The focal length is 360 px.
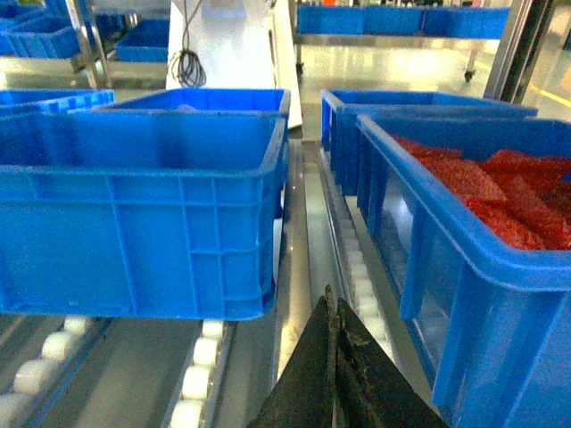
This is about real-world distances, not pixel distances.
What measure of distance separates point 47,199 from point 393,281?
1.208 ft

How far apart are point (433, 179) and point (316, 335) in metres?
0.242

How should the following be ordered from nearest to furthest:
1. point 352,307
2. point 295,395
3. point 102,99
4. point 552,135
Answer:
point 295,395
point 352,307
point 552,135
point 102,99

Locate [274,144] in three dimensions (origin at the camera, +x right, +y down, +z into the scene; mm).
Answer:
(-18, -84, 393)

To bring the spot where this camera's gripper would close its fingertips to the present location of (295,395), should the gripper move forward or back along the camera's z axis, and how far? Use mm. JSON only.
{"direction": "back", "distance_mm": 37}

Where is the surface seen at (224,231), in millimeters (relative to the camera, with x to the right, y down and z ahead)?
(-59, 9, 322)

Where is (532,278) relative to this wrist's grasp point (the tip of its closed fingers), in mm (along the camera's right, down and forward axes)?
(110, 5, 72)

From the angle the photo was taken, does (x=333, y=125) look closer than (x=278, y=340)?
No

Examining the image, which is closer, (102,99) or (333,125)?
(333,125)

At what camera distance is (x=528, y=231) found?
0.386m

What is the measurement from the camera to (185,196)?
0.997 feet

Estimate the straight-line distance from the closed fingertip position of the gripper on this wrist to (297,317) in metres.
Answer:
0.276

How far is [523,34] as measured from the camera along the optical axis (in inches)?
30.52

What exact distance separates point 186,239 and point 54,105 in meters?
0.678

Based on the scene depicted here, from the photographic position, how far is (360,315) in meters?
0.400

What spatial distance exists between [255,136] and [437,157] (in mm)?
301

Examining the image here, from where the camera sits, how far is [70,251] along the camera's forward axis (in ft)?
1.094

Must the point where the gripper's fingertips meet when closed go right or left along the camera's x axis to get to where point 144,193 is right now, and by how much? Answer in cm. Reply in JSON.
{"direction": "left", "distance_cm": 13.3}

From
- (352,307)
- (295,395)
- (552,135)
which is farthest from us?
(552,135)

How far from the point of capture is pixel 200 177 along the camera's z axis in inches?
11.63

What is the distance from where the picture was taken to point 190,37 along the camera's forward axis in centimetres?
122.2

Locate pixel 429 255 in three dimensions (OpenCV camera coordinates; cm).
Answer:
(11.8, 2.9, 30.2)

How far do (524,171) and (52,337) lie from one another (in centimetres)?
64.3

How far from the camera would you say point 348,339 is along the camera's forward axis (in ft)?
0.265

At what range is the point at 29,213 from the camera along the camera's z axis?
0.315m

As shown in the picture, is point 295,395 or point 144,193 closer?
point 295,395

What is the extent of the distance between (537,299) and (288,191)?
0.532 m
